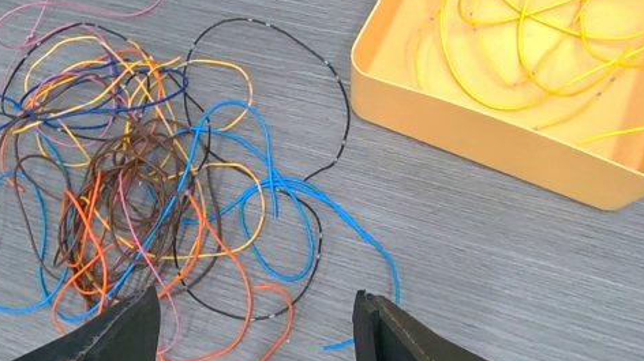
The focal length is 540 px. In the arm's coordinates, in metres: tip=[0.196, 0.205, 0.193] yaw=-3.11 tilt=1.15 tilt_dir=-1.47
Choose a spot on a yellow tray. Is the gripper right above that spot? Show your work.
Yellow tray: at (609, 173)
Going straight down, the gripper lands at: (307, 353)
Offset right in the picture: about 0.162 m
Offset up in the picture: about 0.088 m
Picture right, in the arm's axes = (cos(yaw), sin(yaw)) = (cos(-3.11), sin(-3.11)) = (-1.000, -0.032)
Picture up, in the arm's axes = (-sin(yaw), cos(yaw)) = (0.032, -1.000)
Move = offset right * picture right + offset up * picture up = 0.162 * (-1.000, -0.032) + 0.088 * (0.032, -1.000) = (-0.159, -0.093) m
Target = tip + move = (0.196, 0.205) + (-0.159, -0.093) = (0.037, 0.112) m
Length of the move = sqrt((-0.159)^2 + (-0.093)^2) = 0.184 m
Lined up (within 0.02 m)? 0.184 >= 0.02, so no
